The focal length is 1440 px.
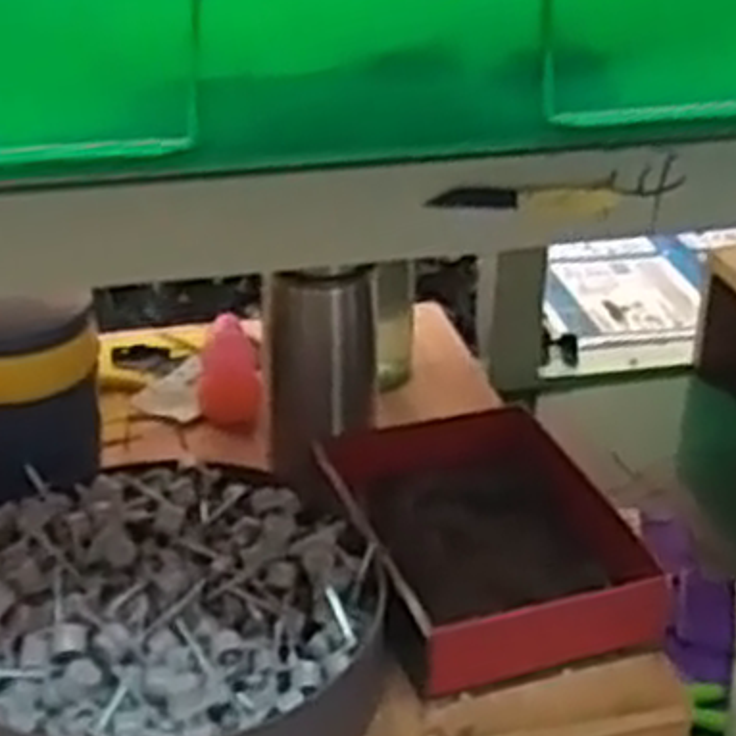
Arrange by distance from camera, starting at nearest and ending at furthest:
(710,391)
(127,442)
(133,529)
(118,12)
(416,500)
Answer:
(118,12), (133,529), (416,500), (127,442), (710,391)

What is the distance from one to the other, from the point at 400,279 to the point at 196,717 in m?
0.37

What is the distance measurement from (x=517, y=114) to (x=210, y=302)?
59.1cm

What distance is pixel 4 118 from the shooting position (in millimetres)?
464

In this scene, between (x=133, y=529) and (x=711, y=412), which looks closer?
(x=133, y=529)

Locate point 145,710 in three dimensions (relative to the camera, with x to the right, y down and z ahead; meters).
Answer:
(-0.096, 0.147, 0.629)

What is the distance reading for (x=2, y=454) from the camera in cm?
80.3

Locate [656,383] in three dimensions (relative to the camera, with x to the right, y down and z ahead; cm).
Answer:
(22.3, 1.2, 111.0)

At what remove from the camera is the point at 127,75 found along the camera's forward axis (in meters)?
0.46

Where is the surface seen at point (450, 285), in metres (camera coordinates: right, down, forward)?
(0.062, -0.062, 1.087)

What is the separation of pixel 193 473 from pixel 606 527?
0.22 meters

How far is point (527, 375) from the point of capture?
106.8cm

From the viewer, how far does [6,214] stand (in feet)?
2.53

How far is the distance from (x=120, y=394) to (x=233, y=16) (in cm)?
49.2

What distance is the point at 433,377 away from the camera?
3.147ft

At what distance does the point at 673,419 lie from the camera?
1115 mm

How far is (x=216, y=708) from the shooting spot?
0.63 m

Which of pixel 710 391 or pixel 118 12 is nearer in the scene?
pixel 118 12

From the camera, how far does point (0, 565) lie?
0.68 m

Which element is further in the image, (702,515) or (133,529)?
(702,515)

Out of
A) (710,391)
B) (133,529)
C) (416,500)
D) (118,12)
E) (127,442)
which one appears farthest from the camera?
(710,391)

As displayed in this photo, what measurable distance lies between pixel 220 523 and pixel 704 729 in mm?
271

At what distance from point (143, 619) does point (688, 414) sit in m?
0.57
